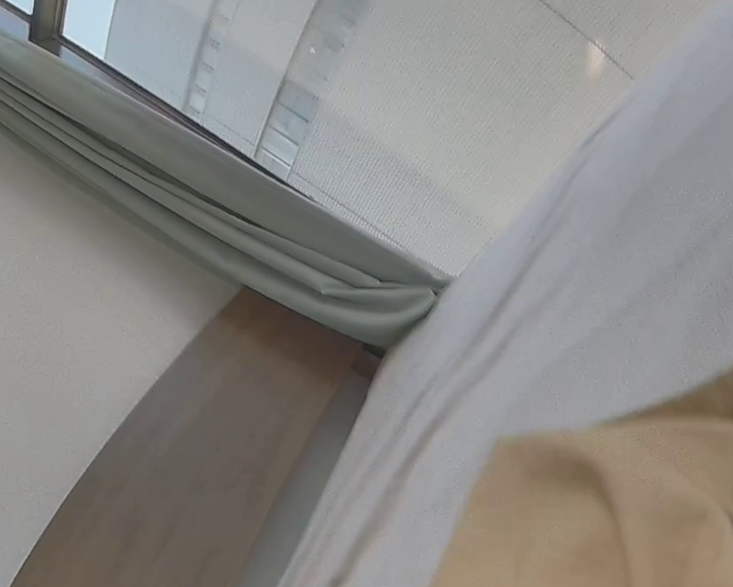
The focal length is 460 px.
Prompt: Which is nearer in depth, point x=214, y=166 or point x=261, y=502? Reply in plain English.
Response: That would be point x=261, y=502.

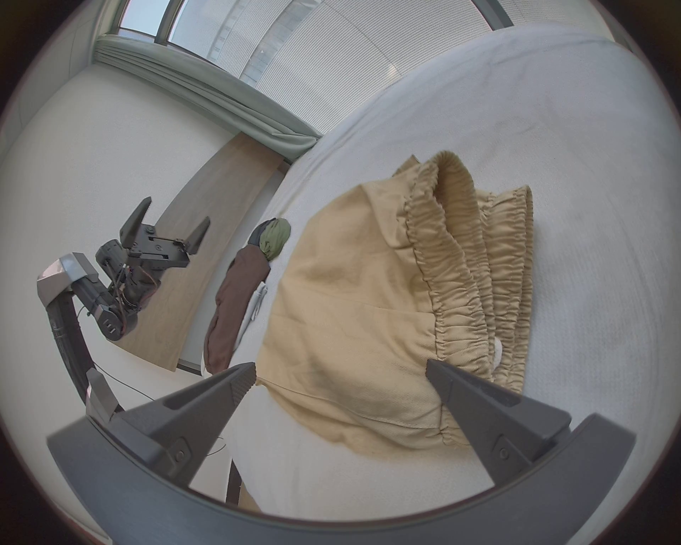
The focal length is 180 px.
Prompt: Which is nearer in depth, point x=229, y=154 or point x=441, y=230? Reply in plain English.
Response: That would be point x=441, y=230.

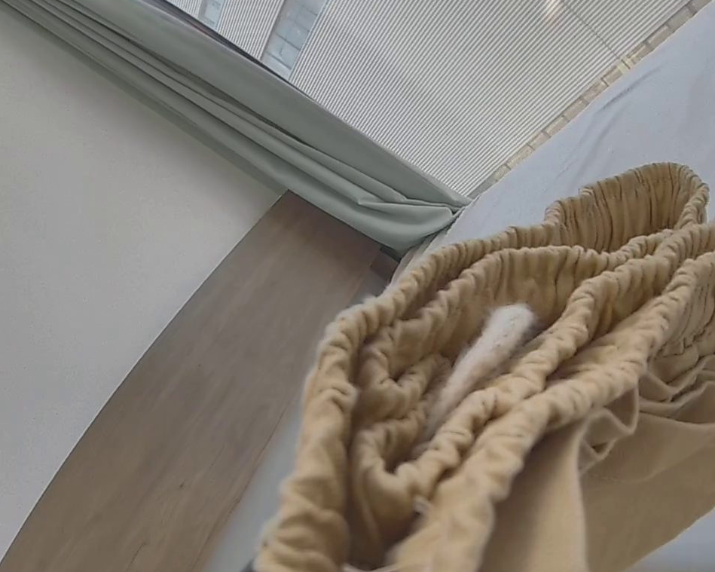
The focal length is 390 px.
Prompt: Which is nearer in depth, point x=281, y=96 or point x=87, y=508? Reply in plain English.
Response: That would be point x=87, y=508.

